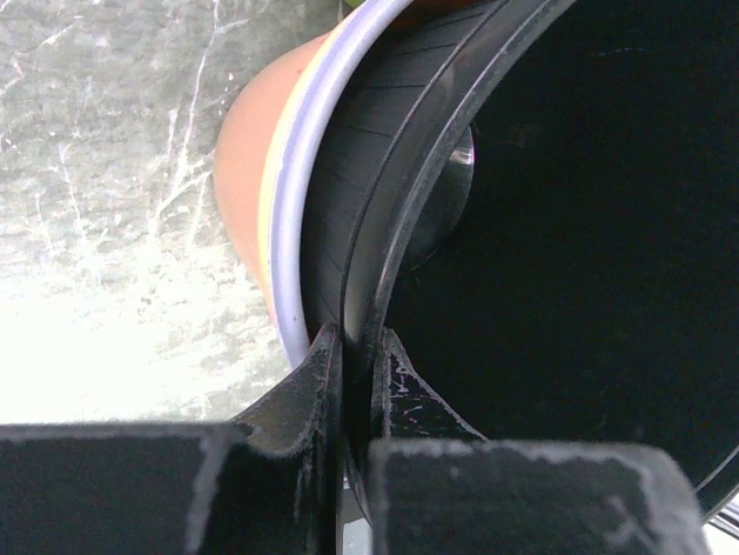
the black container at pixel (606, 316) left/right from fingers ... 12 centimeters to the right
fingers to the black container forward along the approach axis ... 7 centimeters
